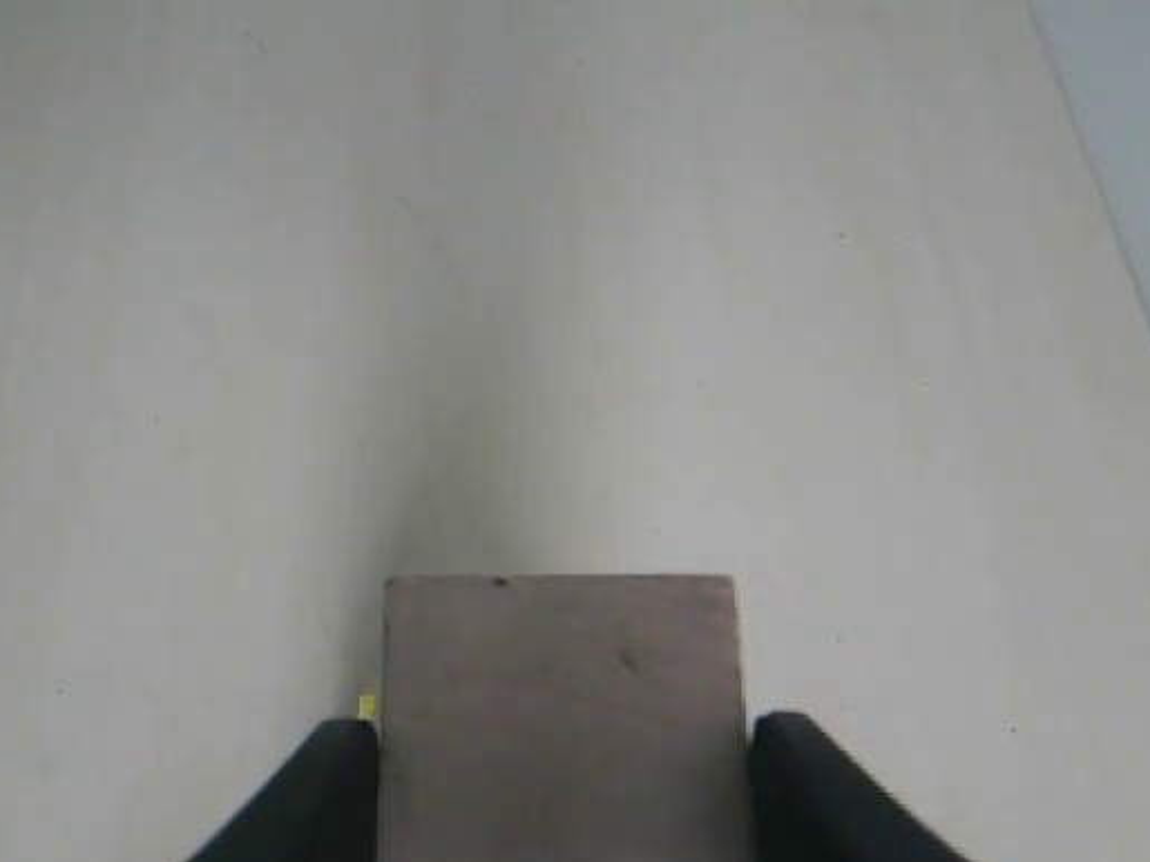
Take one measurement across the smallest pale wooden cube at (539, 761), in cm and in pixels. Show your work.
Real span ≈ 3.7 cm
Opposite edges: (382, 761), (744, 761)
Apparent span = 744 - 382 = 362 px
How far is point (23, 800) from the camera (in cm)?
34.8
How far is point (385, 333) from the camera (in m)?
0.460
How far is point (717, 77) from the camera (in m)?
0.576
